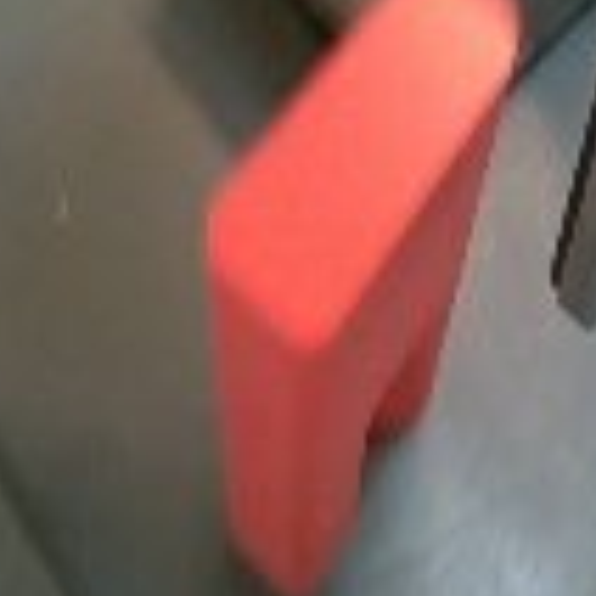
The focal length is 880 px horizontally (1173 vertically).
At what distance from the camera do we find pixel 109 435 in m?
0.227

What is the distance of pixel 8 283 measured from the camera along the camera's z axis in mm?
243

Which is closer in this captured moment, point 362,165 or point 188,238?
point 362,165

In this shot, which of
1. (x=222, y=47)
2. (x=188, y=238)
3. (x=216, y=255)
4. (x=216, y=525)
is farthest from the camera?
(x=222, y=47)

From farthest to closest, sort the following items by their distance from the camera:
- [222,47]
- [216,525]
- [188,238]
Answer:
[222,47] > [188,238] > [216,525]

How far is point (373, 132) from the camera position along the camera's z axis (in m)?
0.140

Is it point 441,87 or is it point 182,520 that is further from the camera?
point 182,520

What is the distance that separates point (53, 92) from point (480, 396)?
144 millimetres

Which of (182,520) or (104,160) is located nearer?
(182,520)

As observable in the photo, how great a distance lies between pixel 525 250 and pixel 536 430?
4.2 centimetres

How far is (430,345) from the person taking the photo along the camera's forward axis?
20.3 centimetres

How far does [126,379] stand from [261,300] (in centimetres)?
11.2

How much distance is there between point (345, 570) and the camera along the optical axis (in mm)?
215

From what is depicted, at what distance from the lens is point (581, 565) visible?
216 millimetres

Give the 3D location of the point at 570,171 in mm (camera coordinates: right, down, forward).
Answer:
(83, -29, 261)

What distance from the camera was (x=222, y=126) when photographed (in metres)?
0.264

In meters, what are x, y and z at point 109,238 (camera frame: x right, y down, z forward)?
(-0.052, -0.013, 0.249)

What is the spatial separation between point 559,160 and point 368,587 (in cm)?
11.5

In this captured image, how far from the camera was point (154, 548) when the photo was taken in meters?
0.217

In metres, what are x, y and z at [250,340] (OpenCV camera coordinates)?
(-0.007, 0.005, 0.137)

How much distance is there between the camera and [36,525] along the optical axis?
0.219m

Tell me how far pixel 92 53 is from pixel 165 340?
8.0cm
